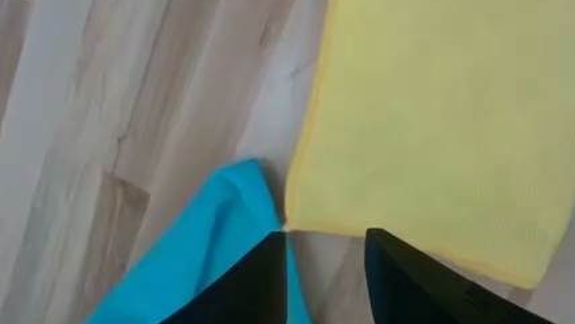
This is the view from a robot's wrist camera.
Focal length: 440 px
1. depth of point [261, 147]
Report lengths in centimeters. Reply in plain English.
Point [261, 147] appears at a camera distance of 26.6 centimeters.
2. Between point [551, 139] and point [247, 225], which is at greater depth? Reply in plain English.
Seen from the camera, of point [551, 139] and point [247, 225] the further one is point [247, 225].
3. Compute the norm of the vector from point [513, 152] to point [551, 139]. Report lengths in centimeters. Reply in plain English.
Point [513, 152] and point [551, 139] are 1.9 centimeters apart.
